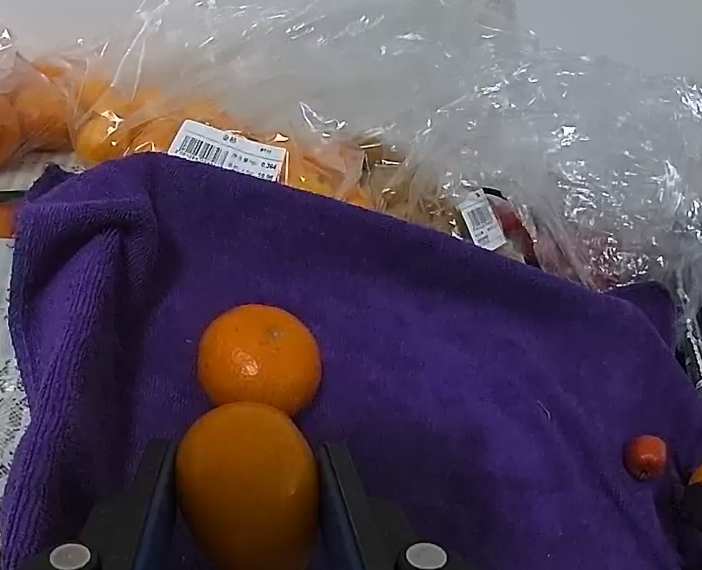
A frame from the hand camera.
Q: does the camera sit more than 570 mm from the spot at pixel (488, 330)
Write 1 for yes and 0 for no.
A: 0
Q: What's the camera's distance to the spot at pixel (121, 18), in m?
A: 0.282 m from the camera.
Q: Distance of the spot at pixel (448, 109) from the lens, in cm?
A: Its depth is about 33.3 cm.
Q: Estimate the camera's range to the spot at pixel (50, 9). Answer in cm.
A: That's 26.3 cm.
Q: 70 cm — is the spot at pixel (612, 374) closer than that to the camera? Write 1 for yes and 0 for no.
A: 1
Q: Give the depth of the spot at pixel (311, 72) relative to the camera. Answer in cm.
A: Roughly 30.0 cm.
